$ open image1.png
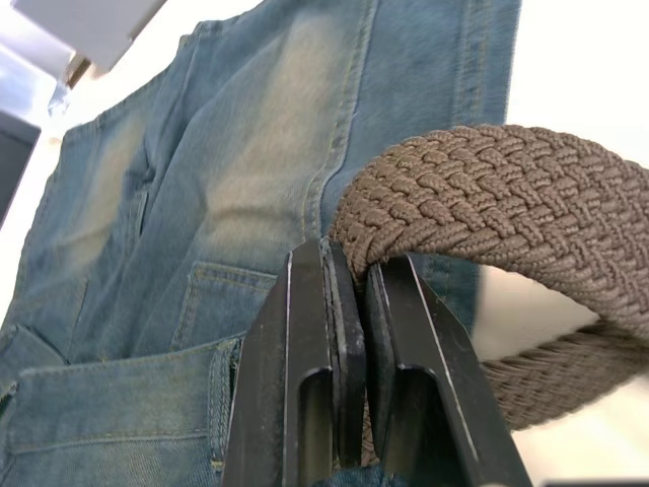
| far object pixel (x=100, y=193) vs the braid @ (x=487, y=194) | Pixel (x=100, y=193). |
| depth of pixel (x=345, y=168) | 0.18 m. |
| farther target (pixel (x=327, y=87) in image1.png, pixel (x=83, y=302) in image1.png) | Pixel (x=83, y=302) in image1.png. |
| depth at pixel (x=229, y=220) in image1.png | 0.23 m. |
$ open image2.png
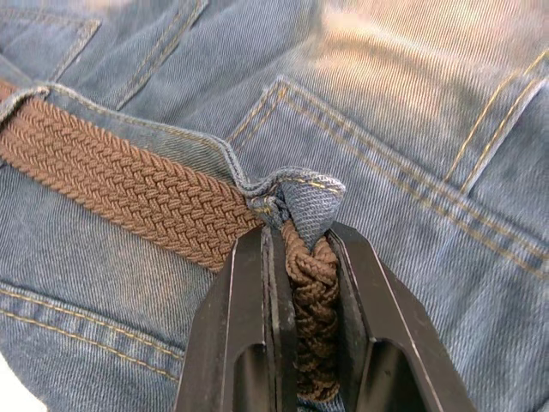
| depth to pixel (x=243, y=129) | 0.13 m. |
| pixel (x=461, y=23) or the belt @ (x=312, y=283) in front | The belt @ (x=312, y=283). |
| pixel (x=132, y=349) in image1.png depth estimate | 0.25 m. |
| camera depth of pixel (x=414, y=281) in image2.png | 0.09 m. |
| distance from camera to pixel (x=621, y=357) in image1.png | 0.08 m. |
